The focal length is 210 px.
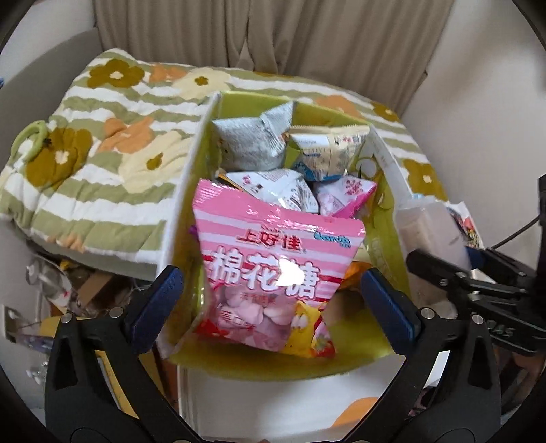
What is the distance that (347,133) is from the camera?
25.3cm

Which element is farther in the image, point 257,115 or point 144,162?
point 144,162

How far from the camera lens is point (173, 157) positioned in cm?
54.8

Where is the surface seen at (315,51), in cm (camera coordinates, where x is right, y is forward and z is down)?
(24.2, 95.0, -93.8)

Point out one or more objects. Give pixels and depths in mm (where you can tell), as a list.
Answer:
- green box (191, 191)
- pink marshmallow bag (270, 273): 107 mm

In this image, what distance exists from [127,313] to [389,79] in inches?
62.78

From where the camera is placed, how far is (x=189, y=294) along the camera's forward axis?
0.541ft

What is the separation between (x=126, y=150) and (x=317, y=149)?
1.959ft

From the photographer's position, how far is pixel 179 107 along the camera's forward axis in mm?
695

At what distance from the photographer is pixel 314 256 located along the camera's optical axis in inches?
4.33

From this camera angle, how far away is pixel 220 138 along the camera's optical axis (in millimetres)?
220

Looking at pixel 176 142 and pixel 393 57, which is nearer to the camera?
pixel 176 142

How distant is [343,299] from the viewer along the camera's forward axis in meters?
0.24

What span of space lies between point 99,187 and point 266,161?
1.681ft

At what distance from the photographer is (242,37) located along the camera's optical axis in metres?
0.84

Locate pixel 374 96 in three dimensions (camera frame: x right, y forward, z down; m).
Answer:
(0.679, 1.151, -0.775)

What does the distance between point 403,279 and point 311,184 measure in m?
0.18

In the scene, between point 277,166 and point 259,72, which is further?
point 259,72
